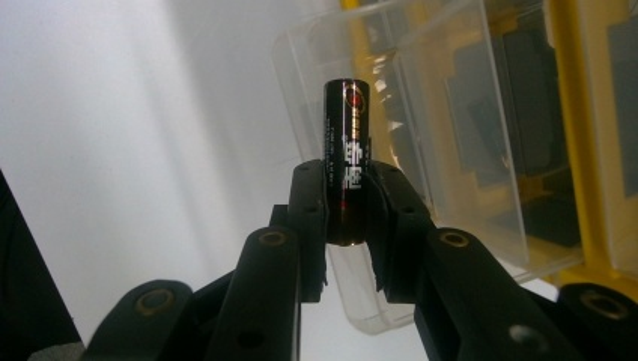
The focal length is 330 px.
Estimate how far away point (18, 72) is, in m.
0.26
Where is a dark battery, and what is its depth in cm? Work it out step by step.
Location: (352, 122)
Endpoints: (346, 78), (346, 244)
Apparent size = 244 − 78 = 166 px
Actual size ≈ 4.4 cm
Distance from the camera = focal length × actual size ÷ apparent size = 330 × 4.4 ÷ 166 = 8.7 cm
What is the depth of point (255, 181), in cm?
30.6
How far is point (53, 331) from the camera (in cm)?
35.2
